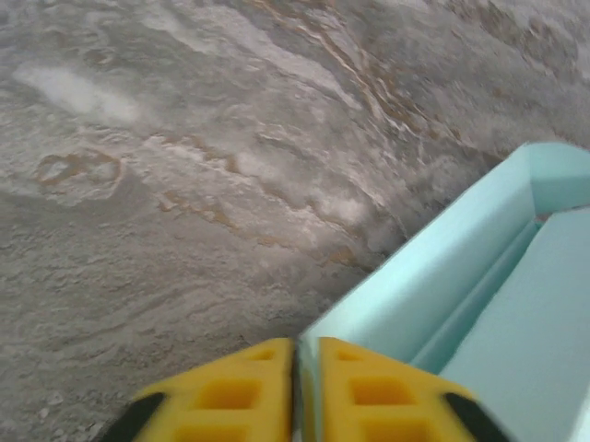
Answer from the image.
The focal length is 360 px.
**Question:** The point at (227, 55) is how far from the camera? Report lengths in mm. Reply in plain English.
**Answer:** The point at (227, 55) is at a depth of 133 mm.

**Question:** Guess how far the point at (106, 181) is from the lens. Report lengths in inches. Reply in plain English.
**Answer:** The camera is separated from the point at (106, 181) by 4.2 in.

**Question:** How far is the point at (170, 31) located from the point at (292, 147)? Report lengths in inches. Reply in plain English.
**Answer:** The straight-line distance between the point at (170, 31) and the point at (292, 147) is 2.3 in.

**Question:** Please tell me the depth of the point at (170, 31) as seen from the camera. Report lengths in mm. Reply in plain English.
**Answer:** From the viewpoint of this photo, the point at (170, 31) is 126 mm away.

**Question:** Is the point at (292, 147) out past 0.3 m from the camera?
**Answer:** nope

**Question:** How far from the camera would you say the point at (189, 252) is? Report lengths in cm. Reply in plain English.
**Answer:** The distance from the camera to the point at (189, 252) is 11.0 cm.

